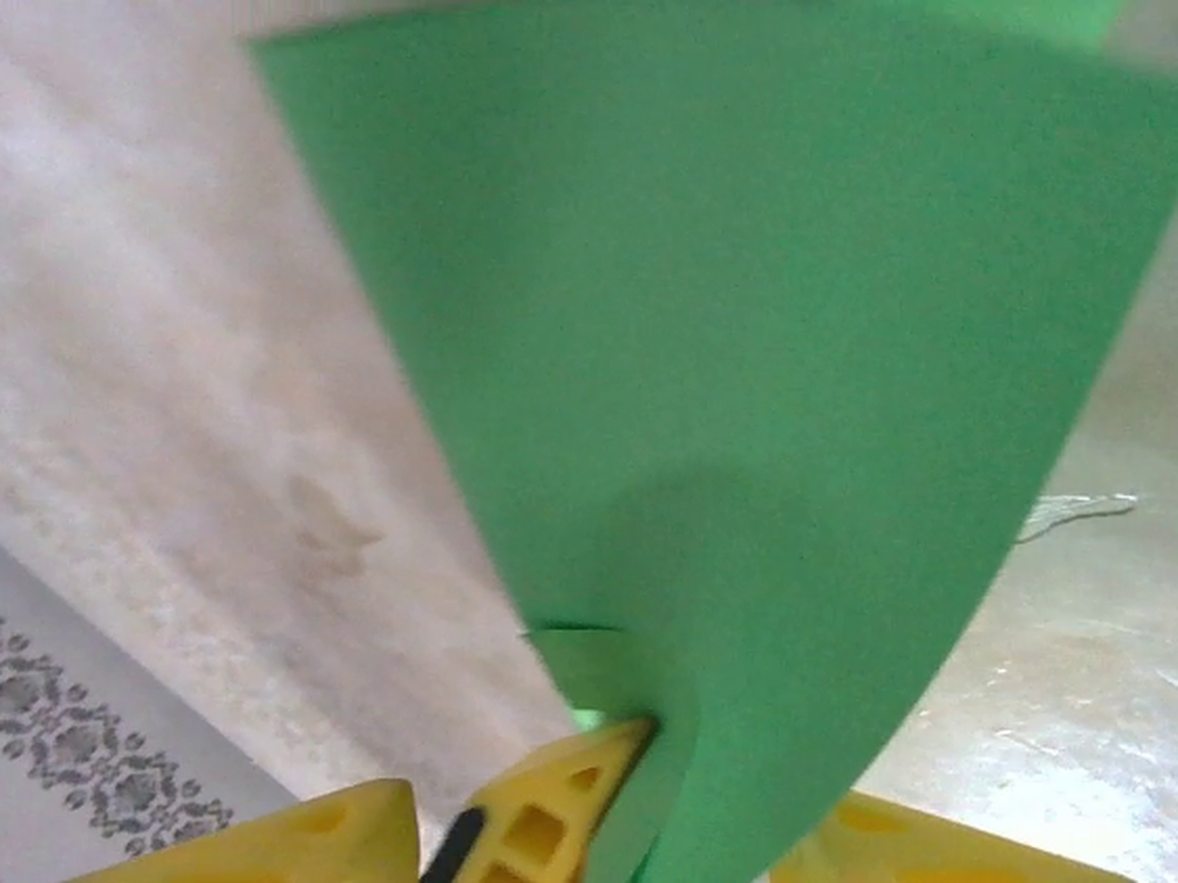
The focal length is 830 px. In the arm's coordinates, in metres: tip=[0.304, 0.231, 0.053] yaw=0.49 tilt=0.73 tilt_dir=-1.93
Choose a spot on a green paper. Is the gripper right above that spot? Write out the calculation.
Green paper: at (752, 291)
Going straight down, the gripper lands at: (763, 558)
Error right in the image: about -0.009 m
Error up in the image: about 0.042 m
Image right, in the arm's axes = (cos(yaw), sin(yaw)) = (cos(0.49), sin(0.49)) = (0.882, 0.471)
Image up, in the arm's axes = (-sin(yaw), cos(yaw)) = (-0.471, 0.882)
Move = error right * image right + error up * image up = -0.009 * (0.882, 0.471) + 0.042 * (-0.471, 0.882) = (-0.028, 0.033) m
Target = tip + move = (0.304, 0.231) + (-0.028, 0.033) = (0.276, 0.264) m
Distance to move = sqrt((-0.028)^2 + 0.033^2) = 0.043 m
Lined up (within 0.02 m)? 0.043 >= 0.02, so no
